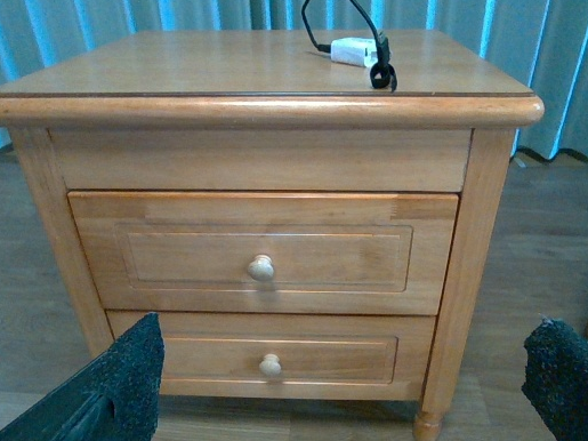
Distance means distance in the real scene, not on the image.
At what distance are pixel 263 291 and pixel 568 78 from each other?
128.2cm

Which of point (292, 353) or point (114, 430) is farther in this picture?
point (292, 353)

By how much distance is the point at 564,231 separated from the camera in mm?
1110

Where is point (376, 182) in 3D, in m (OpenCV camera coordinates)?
(0.075, -0.035, 0.413)

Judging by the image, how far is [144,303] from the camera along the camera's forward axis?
19.82 inches

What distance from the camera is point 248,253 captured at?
45.8 centimetres

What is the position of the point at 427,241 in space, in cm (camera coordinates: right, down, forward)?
(12.9, 2.0, 43.7)

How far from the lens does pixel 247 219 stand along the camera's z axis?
1.436ft

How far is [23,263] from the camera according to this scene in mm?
1049

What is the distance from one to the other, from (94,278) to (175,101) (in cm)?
22.5

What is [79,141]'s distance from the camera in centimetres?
41.0

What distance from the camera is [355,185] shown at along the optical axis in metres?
0.416

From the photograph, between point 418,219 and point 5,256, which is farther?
point 5,256

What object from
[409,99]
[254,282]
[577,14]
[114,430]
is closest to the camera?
[114,430]

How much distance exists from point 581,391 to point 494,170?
0.347m

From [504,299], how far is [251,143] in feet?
2.314

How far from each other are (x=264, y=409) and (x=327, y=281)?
0.326 metres

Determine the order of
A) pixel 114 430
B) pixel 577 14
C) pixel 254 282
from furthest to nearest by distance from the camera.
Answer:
pixel 577 14, pixel 254 282, pixel 114 430

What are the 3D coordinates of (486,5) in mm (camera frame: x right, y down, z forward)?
(533, -595, 1245)

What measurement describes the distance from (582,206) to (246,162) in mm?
1159

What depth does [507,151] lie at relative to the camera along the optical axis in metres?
0.389

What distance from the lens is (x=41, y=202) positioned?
1.457ft

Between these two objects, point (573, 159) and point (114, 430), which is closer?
point (114, 430)
